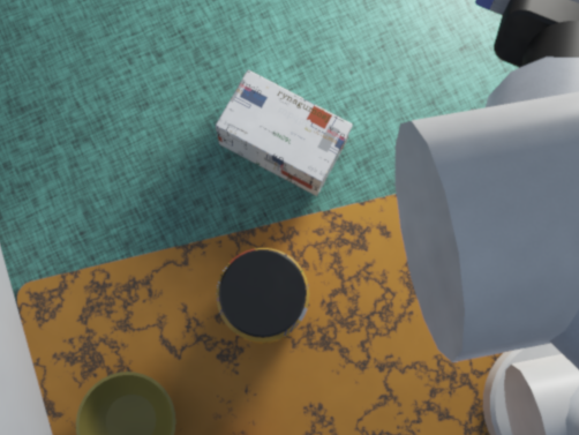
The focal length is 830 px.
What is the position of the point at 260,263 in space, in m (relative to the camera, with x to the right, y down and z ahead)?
(-0.026, 0.040, 0.728)

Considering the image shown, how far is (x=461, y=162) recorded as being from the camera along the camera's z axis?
32.0 centimetres

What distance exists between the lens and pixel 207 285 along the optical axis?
0.858m

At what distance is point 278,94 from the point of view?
2.688 ft

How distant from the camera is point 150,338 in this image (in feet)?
2.780

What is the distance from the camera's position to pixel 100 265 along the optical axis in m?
0.858

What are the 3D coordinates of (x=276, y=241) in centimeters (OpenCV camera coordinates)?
(-1.4, 2.5, 86.7)

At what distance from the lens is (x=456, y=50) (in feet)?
2.989

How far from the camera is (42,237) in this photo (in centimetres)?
86.4

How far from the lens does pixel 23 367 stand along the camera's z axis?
0.806 m

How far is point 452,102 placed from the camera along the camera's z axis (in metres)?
0.901
